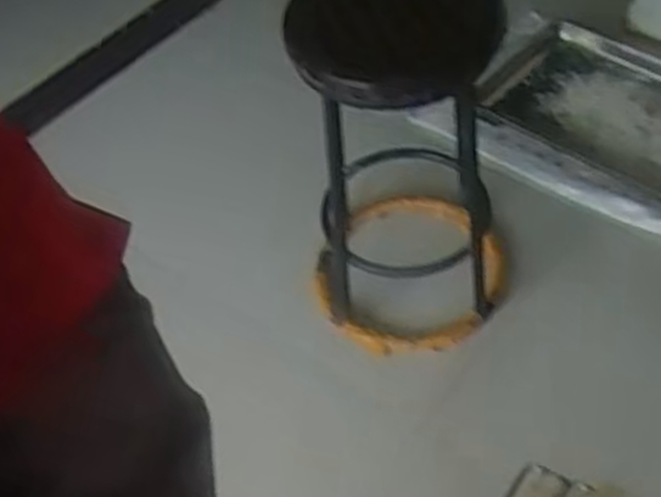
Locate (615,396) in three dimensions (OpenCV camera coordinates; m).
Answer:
(0.648, 0.337, 1.984)

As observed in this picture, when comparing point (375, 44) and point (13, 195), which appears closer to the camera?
point (13, 195)

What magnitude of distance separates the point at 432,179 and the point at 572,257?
403 millimetres

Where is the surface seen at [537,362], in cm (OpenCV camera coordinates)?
(48.8, 26.8, 207.1)

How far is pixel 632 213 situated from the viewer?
1828mm

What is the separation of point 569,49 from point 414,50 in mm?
932

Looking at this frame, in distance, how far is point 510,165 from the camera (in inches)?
77.62

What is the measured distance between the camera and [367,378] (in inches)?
69.29

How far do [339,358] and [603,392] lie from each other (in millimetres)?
656

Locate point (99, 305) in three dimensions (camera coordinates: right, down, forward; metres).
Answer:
(-0.102, 0.025, 0.413)

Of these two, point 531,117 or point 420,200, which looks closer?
point 420,200

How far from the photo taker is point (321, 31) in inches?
55.94

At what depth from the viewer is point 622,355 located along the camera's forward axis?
6.464 ft

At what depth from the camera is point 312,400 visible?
1.809 metres

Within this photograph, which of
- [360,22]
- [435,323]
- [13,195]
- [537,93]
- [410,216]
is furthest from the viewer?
[537,93]

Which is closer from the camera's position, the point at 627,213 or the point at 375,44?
the point at 375,44

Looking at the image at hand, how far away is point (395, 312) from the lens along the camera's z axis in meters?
1.699

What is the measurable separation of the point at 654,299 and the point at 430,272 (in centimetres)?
59.2

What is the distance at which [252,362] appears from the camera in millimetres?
1867

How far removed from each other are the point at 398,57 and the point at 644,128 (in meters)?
0.845

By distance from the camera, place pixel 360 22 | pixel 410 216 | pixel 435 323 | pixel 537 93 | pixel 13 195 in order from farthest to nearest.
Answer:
pixel 537 93
pixel 410 216
pixel 435 323
pixel 360 22
pixel 13 195

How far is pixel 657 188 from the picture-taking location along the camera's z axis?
1959 millimetres

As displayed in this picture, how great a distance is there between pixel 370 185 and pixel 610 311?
2.015ft
